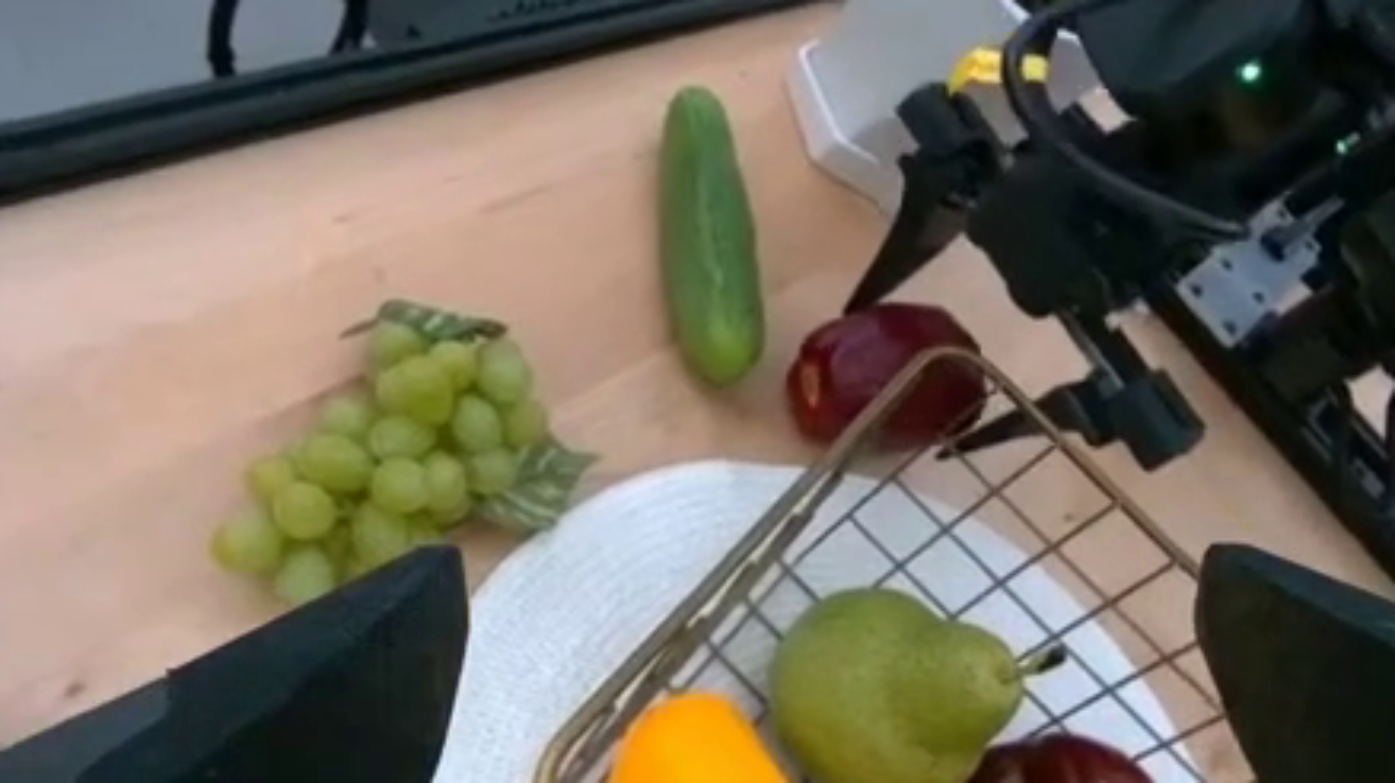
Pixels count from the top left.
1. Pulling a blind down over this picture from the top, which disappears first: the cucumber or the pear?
the cucumber
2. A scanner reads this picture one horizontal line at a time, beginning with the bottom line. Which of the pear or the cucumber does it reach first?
the pear
